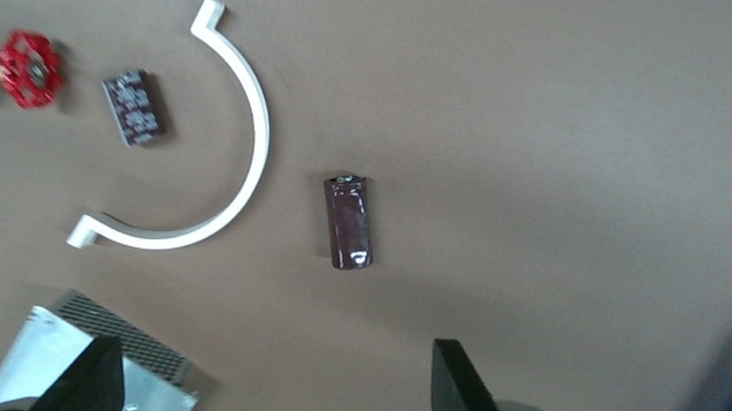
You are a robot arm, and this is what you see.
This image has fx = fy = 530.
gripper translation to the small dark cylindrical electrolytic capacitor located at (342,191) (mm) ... 32 right, 30 up, 198 forward
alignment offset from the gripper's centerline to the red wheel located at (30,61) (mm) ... 170 left, 116 up
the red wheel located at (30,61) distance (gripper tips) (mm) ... 274
